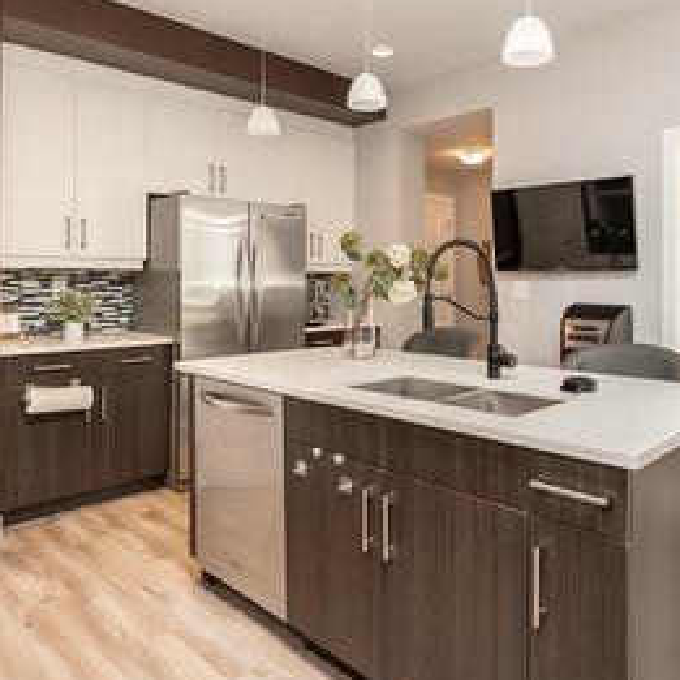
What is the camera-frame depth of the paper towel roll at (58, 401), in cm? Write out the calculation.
Edge pixels: (22, 400), (94, 398)
True span across the view ≈ 36.9 cm
Span in pixels = √((94 - 22)² + (400 - 398)²) = 72 px
Focal length ≈ 640 px
Distance from the camera = focal length · true span / span in pixels = 640 · 36.9 / 72 = 328.0 cm
